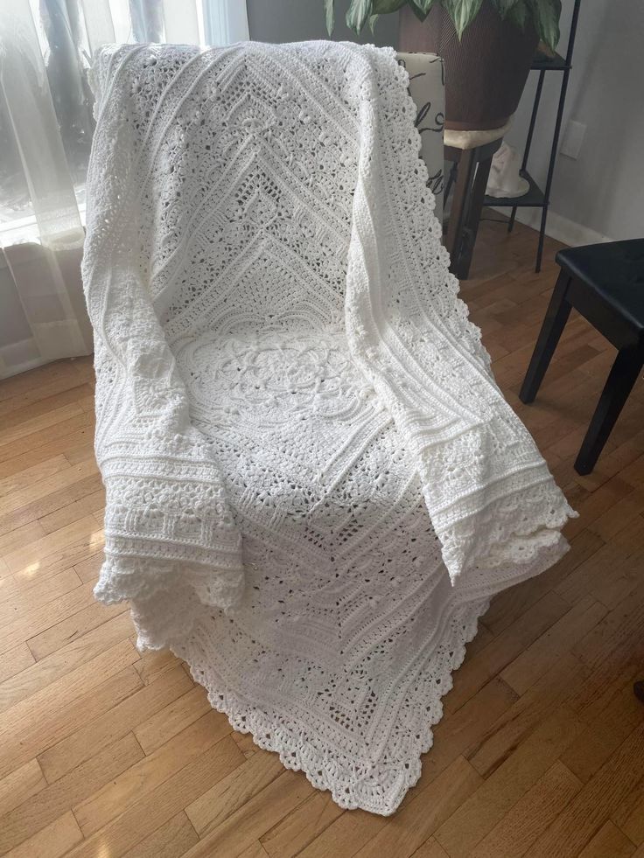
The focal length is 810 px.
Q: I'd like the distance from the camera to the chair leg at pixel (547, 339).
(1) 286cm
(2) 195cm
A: 2
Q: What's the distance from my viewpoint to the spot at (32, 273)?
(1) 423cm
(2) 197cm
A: 2
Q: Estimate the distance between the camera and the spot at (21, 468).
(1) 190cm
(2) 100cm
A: 1
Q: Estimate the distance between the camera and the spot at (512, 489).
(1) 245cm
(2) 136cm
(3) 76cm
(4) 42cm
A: 2
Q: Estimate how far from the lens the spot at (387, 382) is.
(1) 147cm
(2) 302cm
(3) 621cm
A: 1
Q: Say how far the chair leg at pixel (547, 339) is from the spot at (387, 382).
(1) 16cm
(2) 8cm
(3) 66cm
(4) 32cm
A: 3
